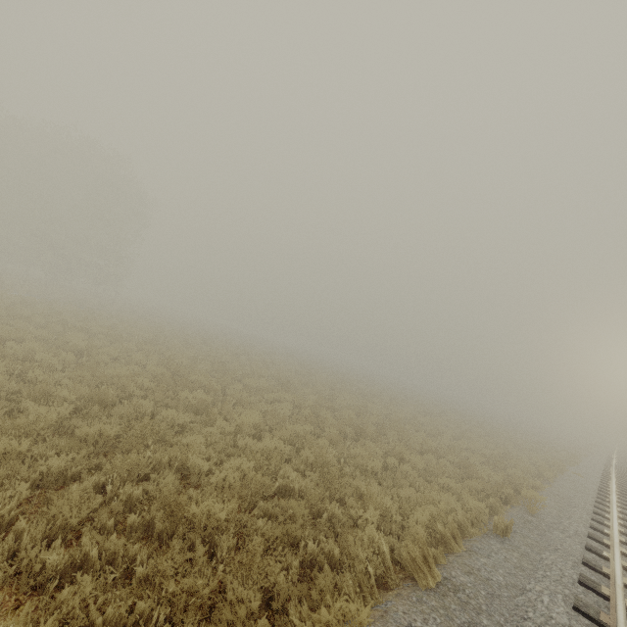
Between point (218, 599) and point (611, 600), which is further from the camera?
point (611, 600)

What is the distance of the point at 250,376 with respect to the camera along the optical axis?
52.3 feet

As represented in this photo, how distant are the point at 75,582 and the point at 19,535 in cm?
89

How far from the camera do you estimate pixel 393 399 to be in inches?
995

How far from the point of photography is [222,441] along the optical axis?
7.37 metres

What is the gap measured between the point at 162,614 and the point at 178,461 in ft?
9.81

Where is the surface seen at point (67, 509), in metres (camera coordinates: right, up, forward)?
(-2.90, -2.31, 3.68)

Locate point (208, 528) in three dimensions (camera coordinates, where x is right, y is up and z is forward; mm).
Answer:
(-1458, -2977, 4340)

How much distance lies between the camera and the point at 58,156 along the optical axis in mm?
34562

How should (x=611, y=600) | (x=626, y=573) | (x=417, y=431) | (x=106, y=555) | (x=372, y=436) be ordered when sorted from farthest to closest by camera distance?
(x=417, y=431) → (x=372, y=436) → (x=626, y=573) → (x=611, y=600) → (x=106, y=555)

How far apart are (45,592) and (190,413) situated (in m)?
5.57

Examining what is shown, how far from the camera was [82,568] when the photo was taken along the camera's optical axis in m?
3.45

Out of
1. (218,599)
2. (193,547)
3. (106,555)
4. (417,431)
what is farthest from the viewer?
(417,431)

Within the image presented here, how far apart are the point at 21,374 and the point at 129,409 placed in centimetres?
318

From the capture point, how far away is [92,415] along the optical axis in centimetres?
675

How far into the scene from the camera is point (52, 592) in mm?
3223

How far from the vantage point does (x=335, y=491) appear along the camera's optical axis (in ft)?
22.1

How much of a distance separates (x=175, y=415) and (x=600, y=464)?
30971 millimetres

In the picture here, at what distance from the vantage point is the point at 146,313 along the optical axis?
111 feet

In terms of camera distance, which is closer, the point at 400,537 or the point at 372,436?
the point at 400,537

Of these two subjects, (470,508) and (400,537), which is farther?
(470,508)
